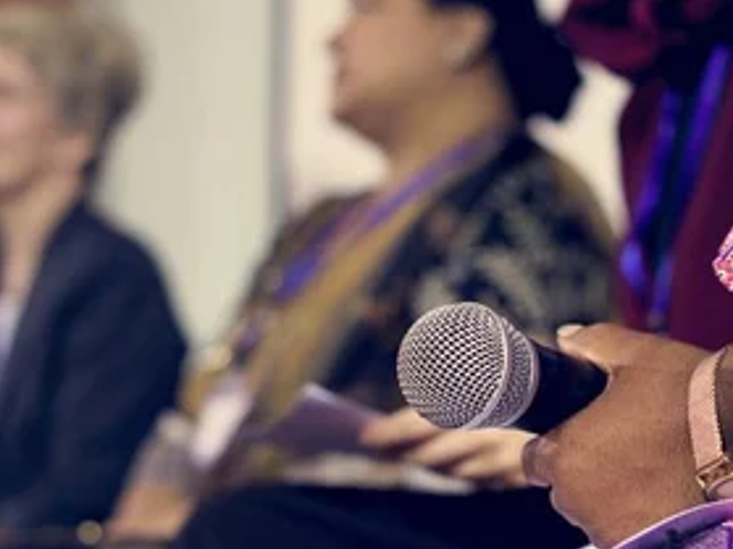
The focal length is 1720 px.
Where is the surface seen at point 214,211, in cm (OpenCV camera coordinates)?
(-27, -11, 306)

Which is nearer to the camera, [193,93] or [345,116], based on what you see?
[345,116]

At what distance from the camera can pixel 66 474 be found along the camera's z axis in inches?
76.7

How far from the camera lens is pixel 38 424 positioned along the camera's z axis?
204 cm

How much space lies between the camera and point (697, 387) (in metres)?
0.72

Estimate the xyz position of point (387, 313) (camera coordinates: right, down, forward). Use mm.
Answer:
(19, 36, 1577)

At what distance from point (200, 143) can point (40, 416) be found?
1.11 m

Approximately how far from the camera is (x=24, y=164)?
2.32 meters

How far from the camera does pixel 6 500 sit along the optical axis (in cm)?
203

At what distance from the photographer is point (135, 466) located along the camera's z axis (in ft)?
6.53

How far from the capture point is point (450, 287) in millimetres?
1543

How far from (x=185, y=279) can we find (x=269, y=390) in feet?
4.84

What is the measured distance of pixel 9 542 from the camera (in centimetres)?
160

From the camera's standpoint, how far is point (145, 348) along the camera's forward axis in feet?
6.76

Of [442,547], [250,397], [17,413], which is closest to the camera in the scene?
[442,547]

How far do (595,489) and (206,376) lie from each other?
111 cm

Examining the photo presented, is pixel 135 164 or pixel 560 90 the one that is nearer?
pixel 560 90

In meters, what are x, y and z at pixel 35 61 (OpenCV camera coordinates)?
(-0.45, -0.29, 2.41)

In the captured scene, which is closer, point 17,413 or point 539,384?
point 539,384

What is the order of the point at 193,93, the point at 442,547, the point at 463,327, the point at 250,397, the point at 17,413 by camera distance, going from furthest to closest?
the point at 193,93, the point at 17,413, the point at 250,397, the point at 442,547, the point at 463,327

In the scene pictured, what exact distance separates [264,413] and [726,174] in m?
0.70

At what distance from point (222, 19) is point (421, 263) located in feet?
5.02

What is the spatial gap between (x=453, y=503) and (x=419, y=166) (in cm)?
76
